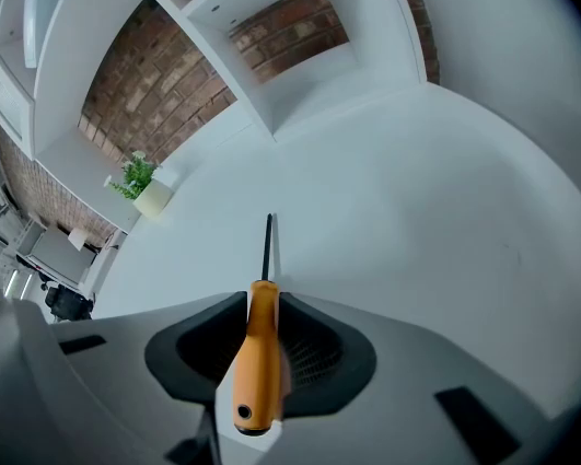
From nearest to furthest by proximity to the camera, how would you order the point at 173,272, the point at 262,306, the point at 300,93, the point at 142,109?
1. the point at 262,306
2. the point at 173,272
3. the point at 300,93
4. the point at 142,109

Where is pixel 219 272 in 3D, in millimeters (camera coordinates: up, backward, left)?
(-45, -166, 75)

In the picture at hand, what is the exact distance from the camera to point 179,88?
34.5 centimetres

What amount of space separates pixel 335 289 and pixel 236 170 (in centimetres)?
25.8

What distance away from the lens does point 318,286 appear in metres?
0.120

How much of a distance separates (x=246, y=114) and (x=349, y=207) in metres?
0.429

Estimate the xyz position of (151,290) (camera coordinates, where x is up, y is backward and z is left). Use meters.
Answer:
(-0.103, -0.209, 0.222)

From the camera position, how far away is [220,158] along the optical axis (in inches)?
14.32

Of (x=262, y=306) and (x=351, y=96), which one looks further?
(x=351, y=96)

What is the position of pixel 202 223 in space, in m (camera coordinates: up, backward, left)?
(0.012, -0.235, 0.136)

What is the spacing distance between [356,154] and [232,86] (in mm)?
205

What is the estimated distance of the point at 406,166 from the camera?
13.3 cm

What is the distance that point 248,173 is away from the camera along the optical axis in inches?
9.76

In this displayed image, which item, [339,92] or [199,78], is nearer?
[339,92]

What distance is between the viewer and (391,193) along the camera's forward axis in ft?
0.425

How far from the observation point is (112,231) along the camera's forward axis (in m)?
0.978

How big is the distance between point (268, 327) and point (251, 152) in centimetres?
29.4

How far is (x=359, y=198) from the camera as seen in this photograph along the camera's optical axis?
14.1 cm

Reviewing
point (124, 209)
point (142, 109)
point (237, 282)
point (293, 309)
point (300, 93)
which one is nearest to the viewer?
point (293, 309)

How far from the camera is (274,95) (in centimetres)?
35.3

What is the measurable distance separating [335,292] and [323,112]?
0.885 ft

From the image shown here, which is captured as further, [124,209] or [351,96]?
[124,209]

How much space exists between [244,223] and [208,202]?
0.122m
